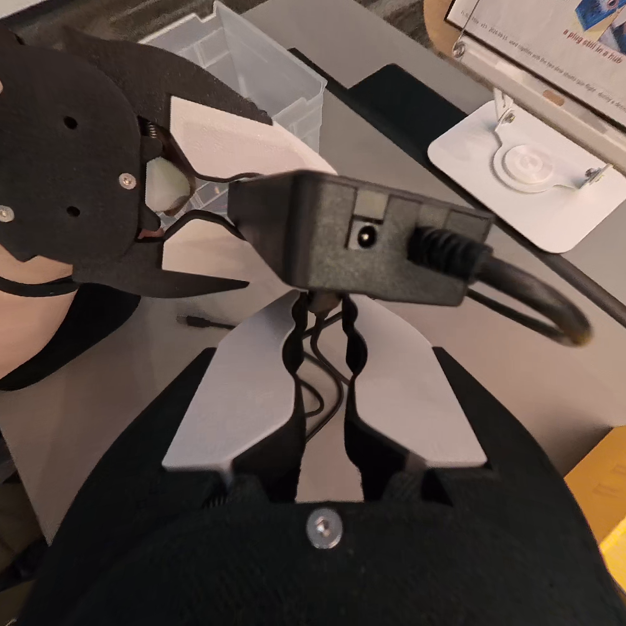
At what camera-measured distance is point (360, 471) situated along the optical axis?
292mm

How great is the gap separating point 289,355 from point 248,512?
0.162 feet

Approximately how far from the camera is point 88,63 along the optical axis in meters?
0.11

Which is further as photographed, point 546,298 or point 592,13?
point 592,13

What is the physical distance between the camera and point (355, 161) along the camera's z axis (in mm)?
424

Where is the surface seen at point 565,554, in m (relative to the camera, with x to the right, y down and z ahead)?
(0.041, 0.039, 0.048)

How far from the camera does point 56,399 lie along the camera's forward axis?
13.62 inches

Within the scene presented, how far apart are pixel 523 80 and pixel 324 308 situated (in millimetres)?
305

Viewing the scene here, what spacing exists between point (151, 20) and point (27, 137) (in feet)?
8.14

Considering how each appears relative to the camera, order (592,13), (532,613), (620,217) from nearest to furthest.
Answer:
(532,613) → (592,13) → (620,217)

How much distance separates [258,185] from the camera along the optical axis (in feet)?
0.28

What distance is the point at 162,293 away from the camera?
5.83 inches

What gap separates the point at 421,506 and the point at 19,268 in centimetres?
26.2

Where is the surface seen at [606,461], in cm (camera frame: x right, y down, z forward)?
(24.8, 12.4, 24.7)

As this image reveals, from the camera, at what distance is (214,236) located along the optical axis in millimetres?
145

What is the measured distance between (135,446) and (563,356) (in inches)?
15.45

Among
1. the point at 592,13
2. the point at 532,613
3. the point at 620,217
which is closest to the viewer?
the point at 532,613

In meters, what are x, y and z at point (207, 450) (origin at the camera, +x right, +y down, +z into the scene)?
(-0.022, 0.029, 0.068)

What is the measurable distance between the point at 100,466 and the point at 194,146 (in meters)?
0.12

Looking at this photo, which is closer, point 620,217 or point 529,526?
point 529,526

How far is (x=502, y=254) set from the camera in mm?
360

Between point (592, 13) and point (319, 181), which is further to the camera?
point (592, 13)

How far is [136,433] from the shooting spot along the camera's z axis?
7.2 cm
